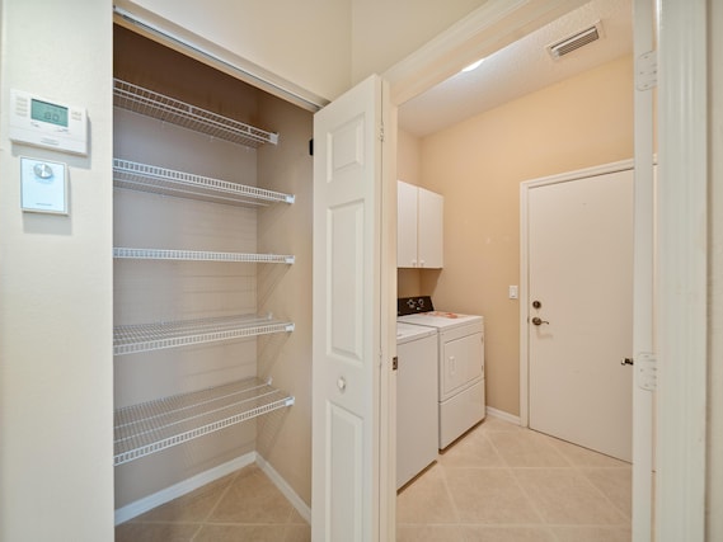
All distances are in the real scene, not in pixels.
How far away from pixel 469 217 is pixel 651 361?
99.4 inches

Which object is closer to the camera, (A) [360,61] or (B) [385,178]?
(B) [385,178]

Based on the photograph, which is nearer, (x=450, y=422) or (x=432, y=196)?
(x=450, y=422)

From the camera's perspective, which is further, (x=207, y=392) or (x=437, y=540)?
(x=207, y=392)

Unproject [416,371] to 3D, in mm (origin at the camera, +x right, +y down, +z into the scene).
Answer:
(382, 687, 1996)

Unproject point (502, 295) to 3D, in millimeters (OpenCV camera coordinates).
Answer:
(1369, 233, 2766)

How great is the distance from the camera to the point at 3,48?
773mm

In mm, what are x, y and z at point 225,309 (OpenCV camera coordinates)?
(-898, 255, 2017)

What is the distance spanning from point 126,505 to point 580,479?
9.20 feet

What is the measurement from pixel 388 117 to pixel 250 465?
2385 mm

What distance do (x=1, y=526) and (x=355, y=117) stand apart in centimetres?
158

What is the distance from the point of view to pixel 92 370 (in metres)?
0.88

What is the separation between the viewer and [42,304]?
824 millimetres

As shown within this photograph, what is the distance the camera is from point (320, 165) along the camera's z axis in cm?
138

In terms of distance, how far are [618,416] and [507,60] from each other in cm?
281

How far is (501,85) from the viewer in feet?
8.06

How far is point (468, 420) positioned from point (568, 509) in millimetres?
889

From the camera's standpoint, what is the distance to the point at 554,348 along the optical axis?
2.44 metres

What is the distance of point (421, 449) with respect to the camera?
6.68ft

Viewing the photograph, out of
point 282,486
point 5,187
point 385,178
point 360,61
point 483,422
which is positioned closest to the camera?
point 5,187

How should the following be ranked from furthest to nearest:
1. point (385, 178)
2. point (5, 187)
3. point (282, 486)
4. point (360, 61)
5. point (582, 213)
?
point (582, 213) > point (282, 486) > point (360, 61) > point (385, 178) > point (5, 187)

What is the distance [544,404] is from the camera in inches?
97.9

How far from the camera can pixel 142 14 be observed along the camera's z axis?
93 centimetres
